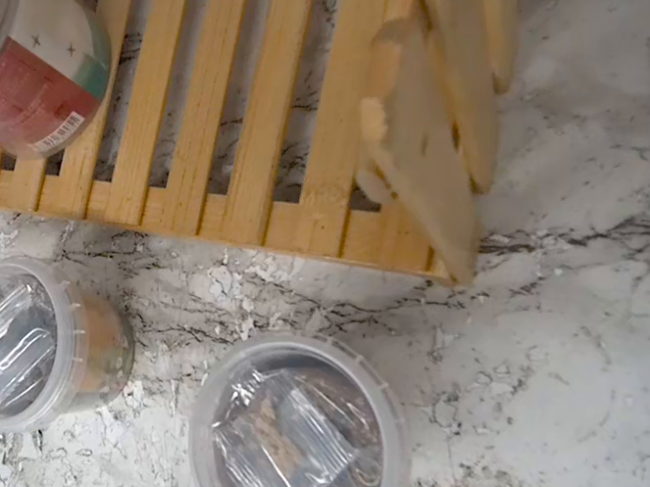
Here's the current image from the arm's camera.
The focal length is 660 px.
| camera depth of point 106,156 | 324 mm |
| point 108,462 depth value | 299 mm |
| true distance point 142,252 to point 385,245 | 117 mm |
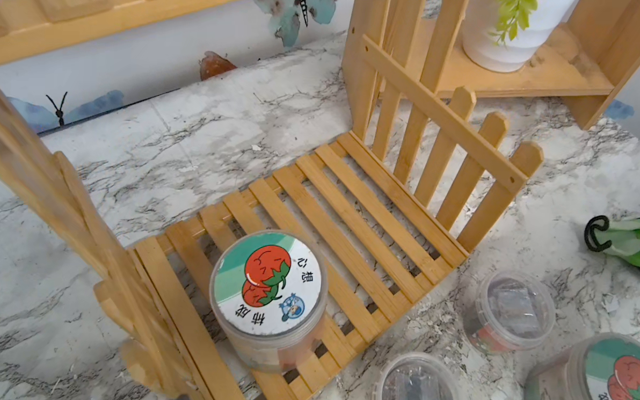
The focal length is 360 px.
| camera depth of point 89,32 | 138 mm |
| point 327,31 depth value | 632 mm |
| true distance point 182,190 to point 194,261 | 100 mm |
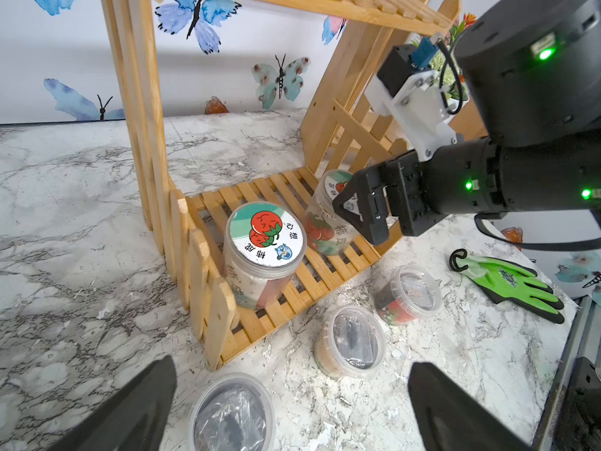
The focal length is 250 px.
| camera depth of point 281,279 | 249 mm |
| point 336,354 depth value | 250 mm |
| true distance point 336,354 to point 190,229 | 179 mm |
